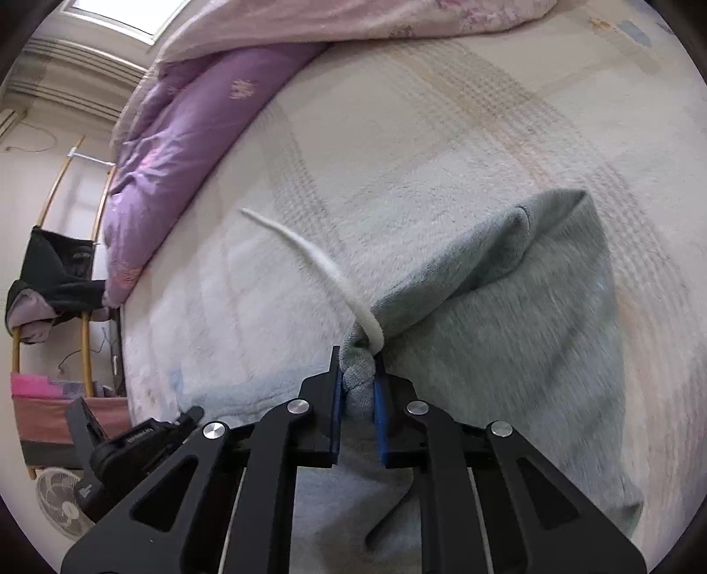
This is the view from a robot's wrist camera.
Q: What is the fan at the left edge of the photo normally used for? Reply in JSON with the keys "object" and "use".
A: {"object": "fan", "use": "moving air to cool people or a room"}
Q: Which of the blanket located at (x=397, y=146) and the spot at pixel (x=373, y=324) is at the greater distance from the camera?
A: the blanket located at (x=397, y=146)
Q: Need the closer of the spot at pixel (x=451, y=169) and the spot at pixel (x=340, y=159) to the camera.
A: the spot at pixel (x=451, y=169)
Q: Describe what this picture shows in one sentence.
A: A gripper with two black jaws is pinching a grey-green piece of fabric with a white cord over a bed, with a purple cover and a rack of hanging cloth off to the left.
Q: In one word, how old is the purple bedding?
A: Unknown
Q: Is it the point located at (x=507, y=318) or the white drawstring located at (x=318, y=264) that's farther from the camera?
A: the white drawstring
